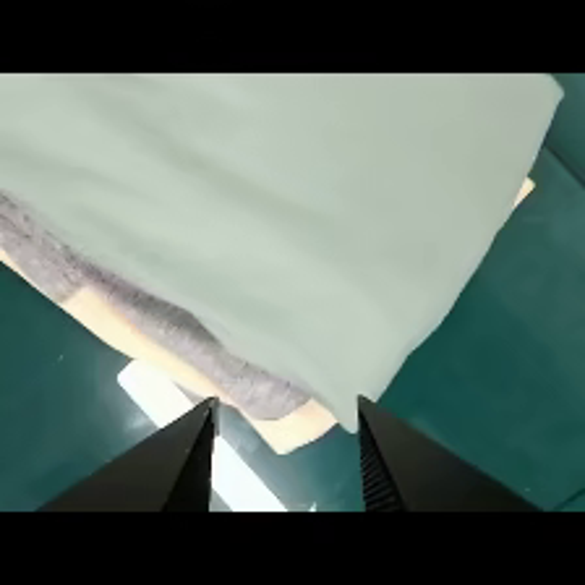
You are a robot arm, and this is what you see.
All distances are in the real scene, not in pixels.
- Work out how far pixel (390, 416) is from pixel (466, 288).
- approximately 202 millimeters
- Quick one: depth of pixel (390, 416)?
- approximately 154 millimeters
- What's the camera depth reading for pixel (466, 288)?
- approximately 333 millimeters
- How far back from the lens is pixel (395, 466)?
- approximately 135 millimeters
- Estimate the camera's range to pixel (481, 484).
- approximately 117 millimeters
